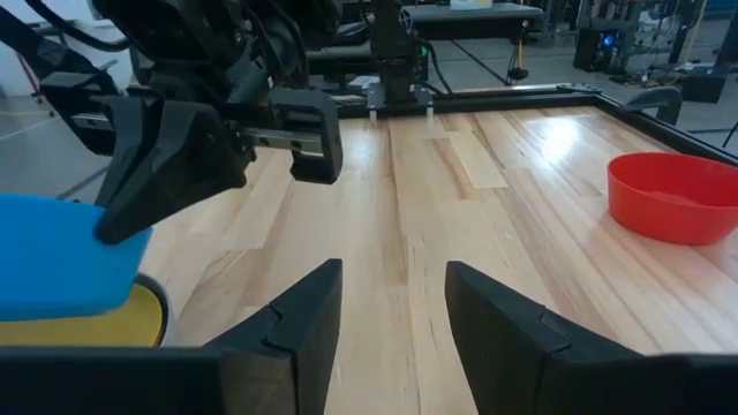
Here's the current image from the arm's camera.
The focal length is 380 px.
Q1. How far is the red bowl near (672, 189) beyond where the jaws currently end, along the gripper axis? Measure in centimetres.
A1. 27.8 centimetres

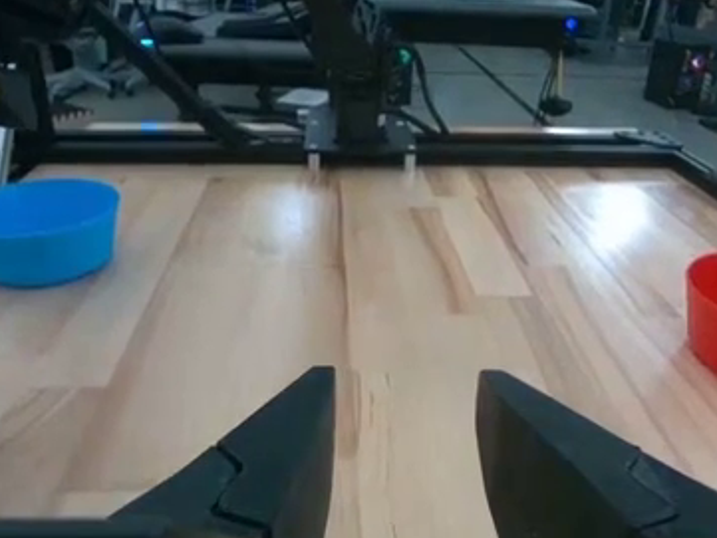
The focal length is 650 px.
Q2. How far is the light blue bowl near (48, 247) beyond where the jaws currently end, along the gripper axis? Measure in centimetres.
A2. 33.5 centimetres

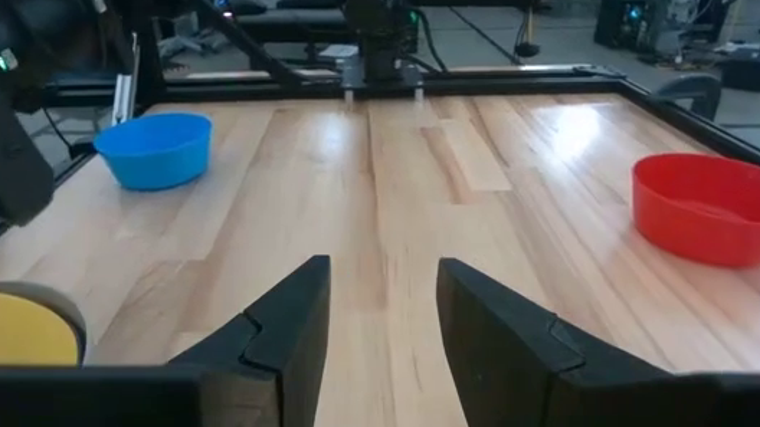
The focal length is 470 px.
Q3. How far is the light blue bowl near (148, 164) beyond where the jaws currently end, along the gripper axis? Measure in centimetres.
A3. 34.4 centimetres

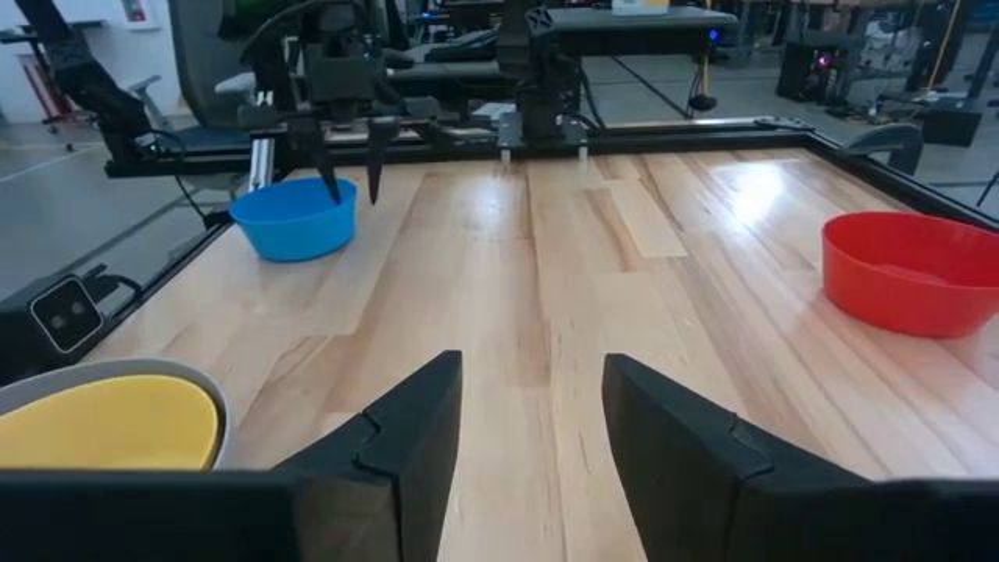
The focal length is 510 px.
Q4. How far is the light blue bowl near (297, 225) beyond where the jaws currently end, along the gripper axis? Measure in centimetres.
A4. 34.9 centimetres

